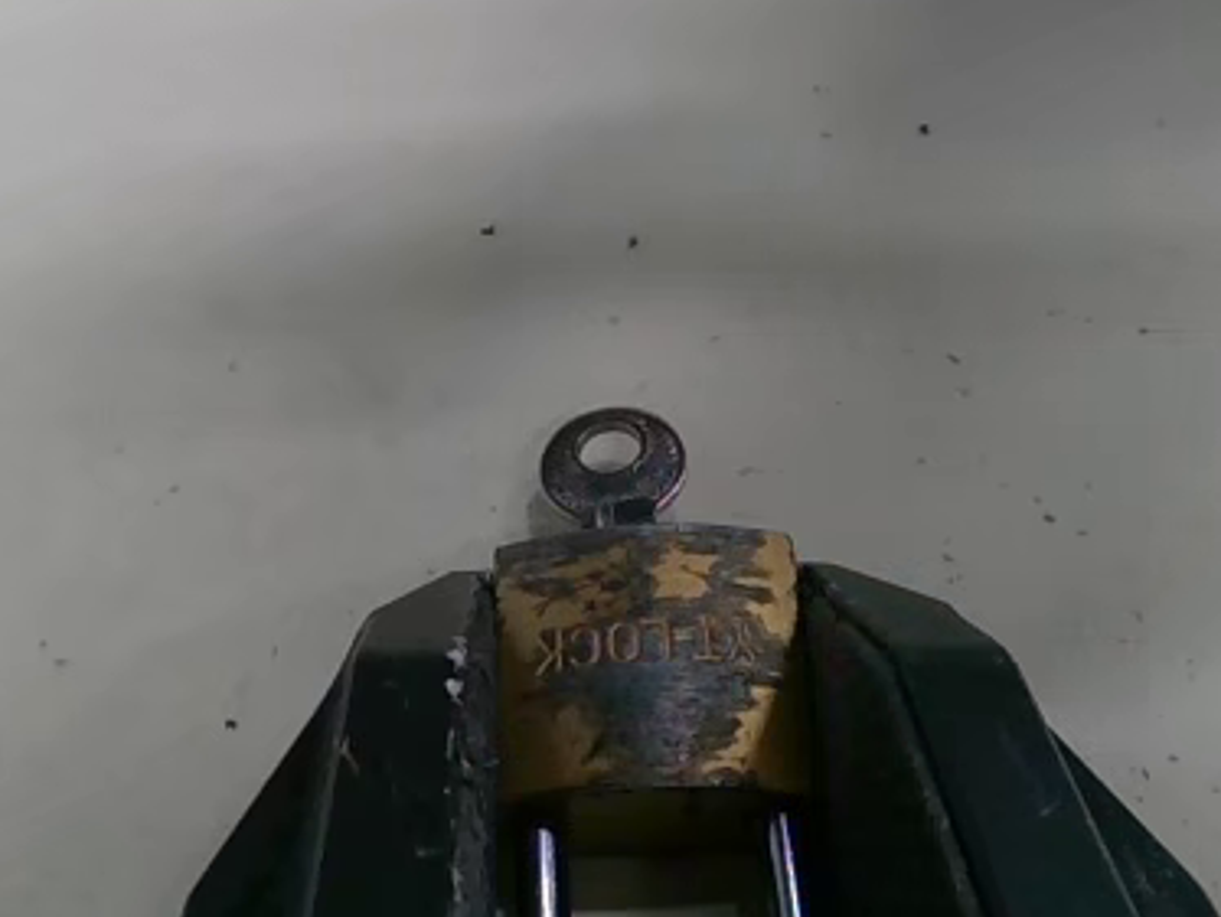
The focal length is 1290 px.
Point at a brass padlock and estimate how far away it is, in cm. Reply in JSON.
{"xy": [648, 634], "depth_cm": 8.9}
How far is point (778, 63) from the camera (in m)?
0.144
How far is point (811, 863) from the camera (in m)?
0.085
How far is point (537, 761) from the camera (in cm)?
8.6
